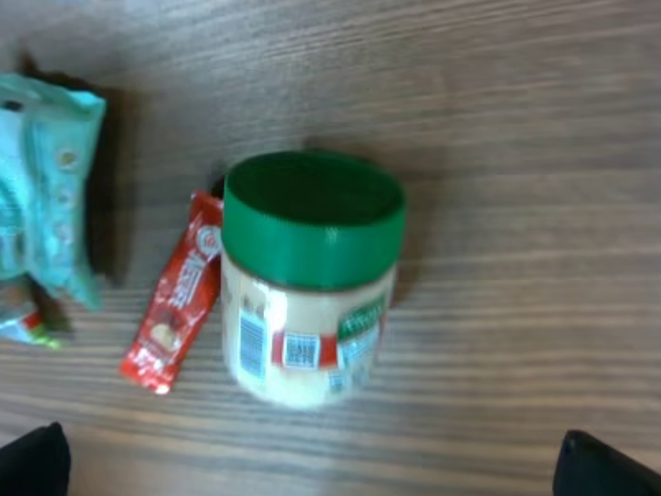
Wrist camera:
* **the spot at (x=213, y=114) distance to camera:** 23.0 centimeters.
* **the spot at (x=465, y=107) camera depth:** 19.7 centimeters.
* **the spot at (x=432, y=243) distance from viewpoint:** 22.5 centimeters.
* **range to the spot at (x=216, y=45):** 21.5 centimeters.
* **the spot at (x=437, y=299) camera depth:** 23.7 centimeters.
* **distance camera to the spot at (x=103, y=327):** 32.0 centimeters.
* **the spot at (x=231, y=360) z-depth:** 20.6 centimeters.
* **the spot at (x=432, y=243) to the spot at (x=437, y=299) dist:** 2.8 centimeters.
